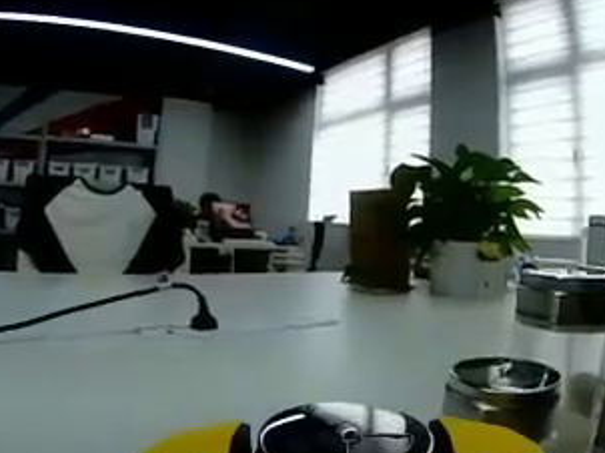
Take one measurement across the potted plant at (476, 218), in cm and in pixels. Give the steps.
Real size ~ 31.6 cm
Endpoints: (408, 240), (531, 202)
Size in pixels = sqrt((531 - 408)**2 + (240 - 202)**2) = 129 px
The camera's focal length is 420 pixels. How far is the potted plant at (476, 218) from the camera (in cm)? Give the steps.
Distance from the camera = focal length * real size / size in pixels = 420 * 31.6 / 129 = 102.9 cm
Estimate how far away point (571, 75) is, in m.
2.297
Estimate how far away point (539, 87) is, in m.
2.504
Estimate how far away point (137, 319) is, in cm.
52.8
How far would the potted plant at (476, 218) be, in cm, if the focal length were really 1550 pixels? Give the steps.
Distance from the camera = focal length * real size / size in pixels = 1550 * 31.6 / 129 = 379.7 cm
